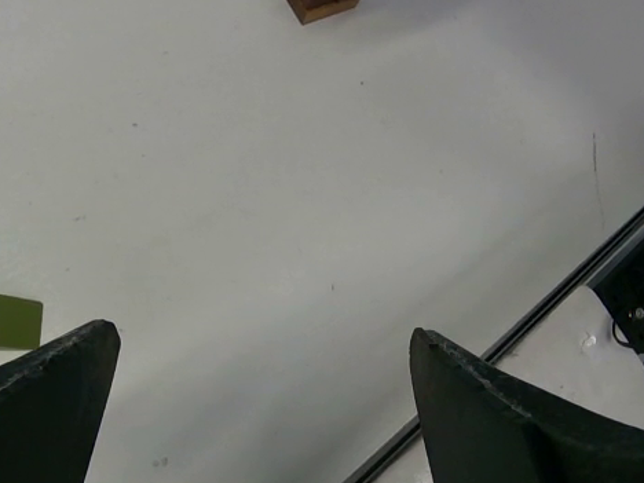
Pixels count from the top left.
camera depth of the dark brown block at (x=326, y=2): 0.444 m
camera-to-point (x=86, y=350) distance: 0.124 m
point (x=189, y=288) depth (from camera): 0.349 m
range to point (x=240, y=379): 0.344 m
